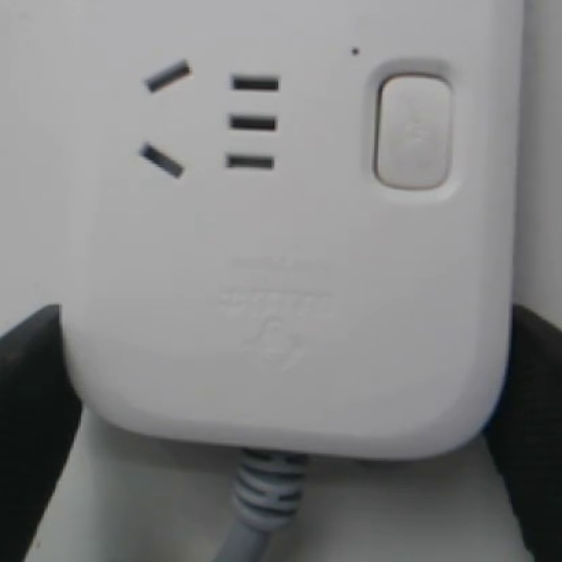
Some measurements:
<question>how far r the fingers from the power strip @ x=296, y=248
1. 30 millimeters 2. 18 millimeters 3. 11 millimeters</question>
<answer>1</answer>
